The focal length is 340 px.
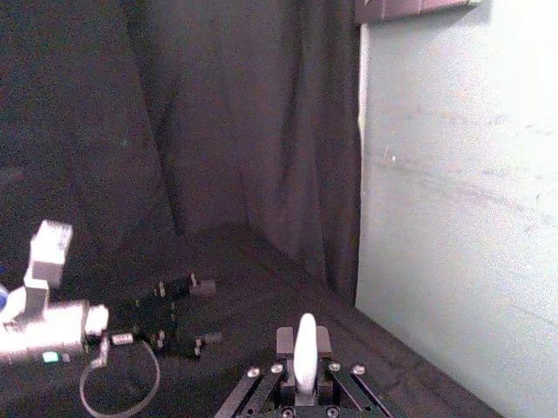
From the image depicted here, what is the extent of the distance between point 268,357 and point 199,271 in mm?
291

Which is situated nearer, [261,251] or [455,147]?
[455,147]

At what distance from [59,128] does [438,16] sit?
2.554 feet

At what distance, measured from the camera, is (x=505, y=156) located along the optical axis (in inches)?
24.11

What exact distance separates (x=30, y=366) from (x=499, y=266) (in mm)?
828

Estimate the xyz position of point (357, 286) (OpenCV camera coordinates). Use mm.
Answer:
(240, 237, 1050)

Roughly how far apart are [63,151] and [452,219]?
32.73 inches

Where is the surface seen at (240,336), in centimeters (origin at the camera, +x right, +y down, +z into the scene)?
(-6.1, 20.2, 54.6)

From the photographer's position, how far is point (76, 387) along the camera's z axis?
467 millimetres

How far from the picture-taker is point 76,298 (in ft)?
2.24

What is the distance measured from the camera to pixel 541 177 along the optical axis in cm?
57.4

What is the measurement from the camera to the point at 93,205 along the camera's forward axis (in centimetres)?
77.5

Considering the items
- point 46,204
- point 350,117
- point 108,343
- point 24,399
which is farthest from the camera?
point 350,117

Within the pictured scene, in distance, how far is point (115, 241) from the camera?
82.9 cm

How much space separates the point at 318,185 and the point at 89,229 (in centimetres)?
57.7

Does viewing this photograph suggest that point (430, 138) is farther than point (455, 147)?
Yes

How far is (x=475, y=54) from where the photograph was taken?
61.3 cm

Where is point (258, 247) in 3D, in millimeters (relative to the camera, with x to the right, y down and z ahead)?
(-48, 91, 822)

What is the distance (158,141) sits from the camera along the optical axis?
0.79 metres

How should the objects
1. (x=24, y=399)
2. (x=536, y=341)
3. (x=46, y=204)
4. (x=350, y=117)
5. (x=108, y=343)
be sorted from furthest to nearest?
(x=350, y=117)
(x=46, y=204)
(x=536, y=341)
(x=24, y=399)
(x=108, y=343)

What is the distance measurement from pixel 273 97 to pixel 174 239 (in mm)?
433

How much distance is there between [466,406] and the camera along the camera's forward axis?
40.9 centimetres
